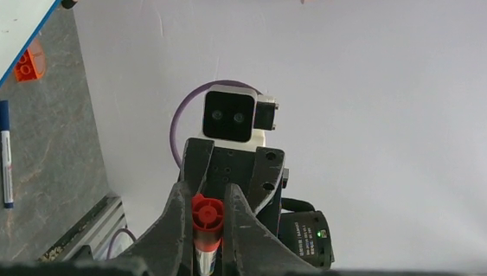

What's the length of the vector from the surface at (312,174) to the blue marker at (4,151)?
60.1 cm.

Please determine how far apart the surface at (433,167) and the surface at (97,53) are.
76.1 cm.

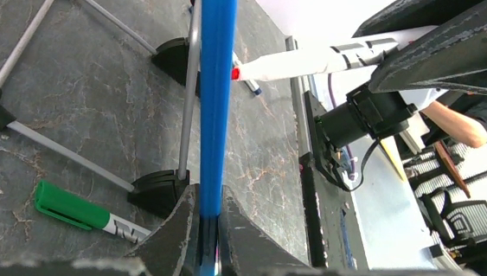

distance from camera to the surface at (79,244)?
19.2 cm.

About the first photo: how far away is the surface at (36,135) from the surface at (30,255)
17.4 cm.

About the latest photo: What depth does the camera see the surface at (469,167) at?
412.9 cm.

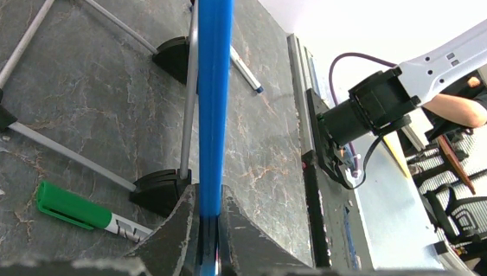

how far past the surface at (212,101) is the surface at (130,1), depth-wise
28.1 cm.

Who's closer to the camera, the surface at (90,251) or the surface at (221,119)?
The surface at (221,119).

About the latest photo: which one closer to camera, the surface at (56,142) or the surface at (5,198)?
The surface at (5,198).

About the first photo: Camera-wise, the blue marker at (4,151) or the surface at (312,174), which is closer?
The blue marker at (4,151).

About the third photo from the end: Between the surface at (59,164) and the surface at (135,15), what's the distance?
33.8 cm.

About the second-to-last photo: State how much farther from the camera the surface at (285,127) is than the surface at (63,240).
34.8 cm.

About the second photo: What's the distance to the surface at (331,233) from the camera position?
47.3 cm.

